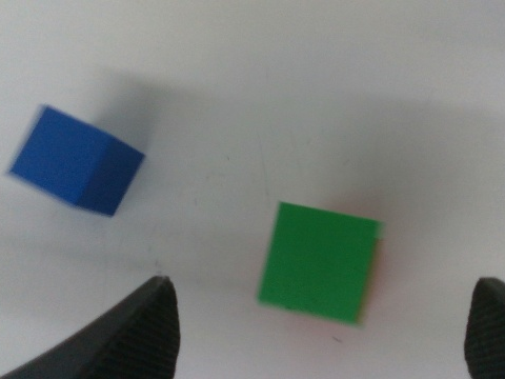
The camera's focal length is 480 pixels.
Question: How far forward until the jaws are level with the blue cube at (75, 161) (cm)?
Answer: 18 cm.

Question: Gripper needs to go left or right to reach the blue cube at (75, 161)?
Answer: Left.

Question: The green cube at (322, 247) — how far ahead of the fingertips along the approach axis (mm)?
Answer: 98 mm.

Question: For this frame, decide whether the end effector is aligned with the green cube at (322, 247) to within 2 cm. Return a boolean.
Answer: False

